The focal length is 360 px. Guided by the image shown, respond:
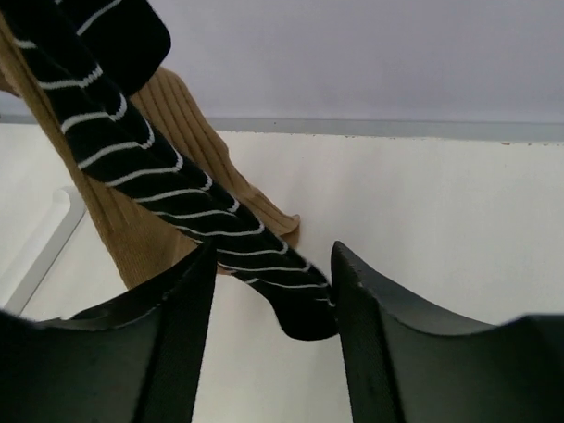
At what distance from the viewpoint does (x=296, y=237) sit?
29.9cm

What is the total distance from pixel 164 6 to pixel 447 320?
35.6 centimetres

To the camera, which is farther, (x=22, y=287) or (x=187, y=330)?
(x=22, y=287)

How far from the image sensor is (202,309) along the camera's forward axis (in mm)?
124

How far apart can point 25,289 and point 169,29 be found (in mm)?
293

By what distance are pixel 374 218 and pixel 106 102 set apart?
230mm

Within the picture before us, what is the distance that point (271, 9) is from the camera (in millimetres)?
290

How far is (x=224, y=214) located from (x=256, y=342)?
17.0cm

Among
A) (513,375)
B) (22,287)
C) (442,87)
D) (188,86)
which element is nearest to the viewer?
(513,375)

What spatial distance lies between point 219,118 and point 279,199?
0.520 ft

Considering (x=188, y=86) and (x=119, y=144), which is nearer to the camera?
(x=119, y=144)

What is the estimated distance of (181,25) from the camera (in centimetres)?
33.5

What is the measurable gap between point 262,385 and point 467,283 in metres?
0.152

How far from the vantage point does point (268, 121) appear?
0.395 meters

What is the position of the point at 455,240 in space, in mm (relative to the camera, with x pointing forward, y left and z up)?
(256, -122, -20)

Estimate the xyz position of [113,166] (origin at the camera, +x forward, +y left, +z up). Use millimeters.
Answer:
(103, 48, 13)

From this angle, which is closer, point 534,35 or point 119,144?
point 119,144

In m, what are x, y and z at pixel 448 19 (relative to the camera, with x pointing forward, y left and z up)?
(0.249, -0.116, 0.134)

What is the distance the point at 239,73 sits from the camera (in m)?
0.361

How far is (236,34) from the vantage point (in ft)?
1.056

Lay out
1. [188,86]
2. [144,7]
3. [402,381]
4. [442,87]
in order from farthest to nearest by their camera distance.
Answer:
[188,86], [442,87], [144,7], [402,381]

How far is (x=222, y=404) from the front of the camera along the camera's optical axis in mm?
247

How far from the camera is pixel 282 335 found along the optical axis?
26.0cm
